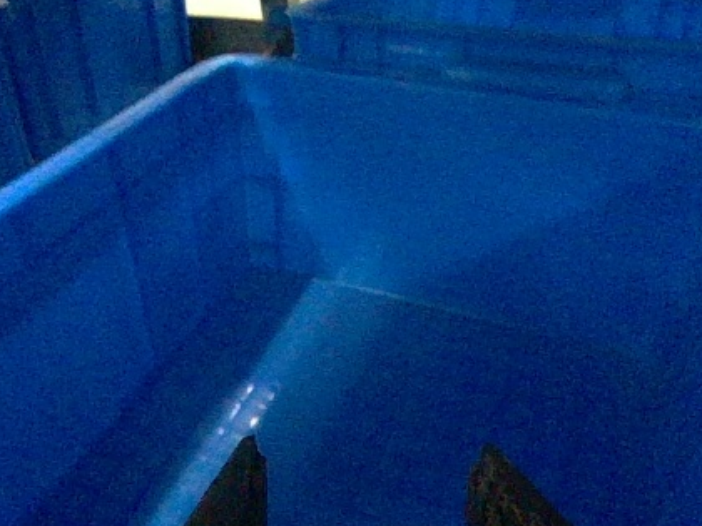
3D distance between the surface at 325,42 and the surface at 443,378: 9.0 inches.
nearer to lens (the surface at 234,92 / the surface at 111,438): The surface at 111,438.
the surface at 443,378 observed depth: 16.6 inches.
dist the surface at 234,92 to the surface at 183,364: 7.1 inches.
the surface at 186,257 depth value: 16.5 inches.
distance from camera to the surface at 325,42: 17.5 inches.
